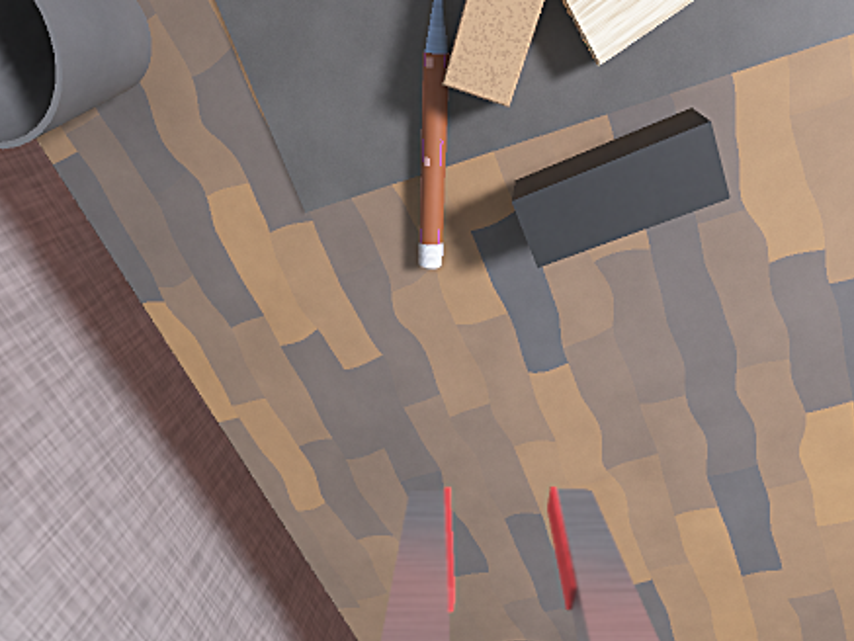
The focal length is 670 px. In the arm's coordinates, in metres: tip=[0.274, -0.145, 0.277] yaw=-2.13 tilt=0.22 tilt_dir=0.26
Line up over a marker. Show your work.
Marker: pixel (432, 141)
Going straight down, the gripper lands at: (535, 127)
Error right in the picture ~ -0.055 m
Error up in the picture ~ -0.006 m
Picture right, in the arm's axes = (cos(yaw), sin(yaw)) = (cos(-2.13), sin(-2.13)) = (-0.531, -0.848)
Picture up, in the arm's axes = (-sin(yaw), cos(yaw)) = (0.848, -0.531)
Move = error right * picture right + error up * picture up = -0.055 * (-0.531, -0.848) + (-0.006) * (0.848, -0.531) = (0.024, 0.050) m
New position = tip + move = (0.274, -0.145) + (0.024, 0.050) = (0.298, -0.095) m
Length of the move = sqrt(0.024**2 + 0.050**2) = 0.055 m
Already lined up (within 0.02 m)? 0.055 >= 0.02, so no
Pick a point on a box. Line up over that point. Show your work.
Box: pixel (491, 47)
Going straight down, the gripper lands at: (535, 127)
Error right in the picture ~ -0.022 m
Error up in the picture ~ 0.041 m
Picture right, in the arm's axes = (cos(yaw), sin(yaw)) = (cos(-2.13), sin(-2.13)) = (-0.531, -0.848)
Picture up, in the arm's axes = (-sin(yaw), cos(yaw)) = (0.848, -0.531)
Move = error right * picture right + error up * picture up = -0.022 * (-0.531, -0.848) + 0.041 * (0.848, -0.531) = (0.046, -0.003) m
New position = tip + move = (0.274, -0.145) + (0.046, -0.003) = (0.320, -0.148) m
Length of the move = sqrt(0.046**2 + (-0.003)**2) = 0.046 m
Already lined up (within 0.02 m)? 0.046 >= 0.02, so no
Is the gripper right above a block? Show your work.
Block: pixel (620, 188)
Going straight down, the gripper lands at: (535, 127)
Error right in the picture ~ 0.044 m
Error up in the picture ~ -0.021 m
Picture right, in the arm's axes = (cos(yaw), sin(yaw)) = (cos(-2.13), sin(-2.13)) = (-0.531, -0.848)
Picture up, in the arm's axes = (-sin(yaw), cos(yaw)) = (0.848, -0.531)
Move = error right * picture right + error up * picture up = 0.044 * (-0.531, -0.848) + (-0.021) * (0.848, -0.531) = (-0.041, -0.026) m
New position = tip + move = (0.274, -0.145) + (-0.041, -0.026) = (0.233, -0.171) m
Length of the move = sqrt((-0.041)**2 + (-0.026)**2) = 0.049 m
Lined up (within 0.02 m)? 0.049 >= 0.02, so no
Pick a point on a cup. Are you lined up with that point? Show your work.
Cup: pixel (16, 63)
Going straight down, the gripper lands at: (535, 127)
Error right in the picture ~ -0.278 m
Error up in the picture ~ 0.032 m
Picture right, in the arm's axes = (cos(yaw), sin(yaw)) = (cos(-2.13), sin(-2.13)) = (-0.531, -0.848)
Picture up, in the arm's axes = (-sin(yaw), cos(yaw)) = (0.848, -0.531)
Move = error right * picture right + error up * picture up = -0.278 * (-0.531, -0.848) + 0.032 * (0.848, -0.531) = (0.175, 0.219) m
New position = tip + move = (0.274, -0.145) + (0.175, 0.219) = (0.449, 0.074) m
Length of the move = sqrt(0.175**2 + 0.219**2) = 0.280 m
Lined up (within 0.02 m)? 0.280 >= 0.02, so no
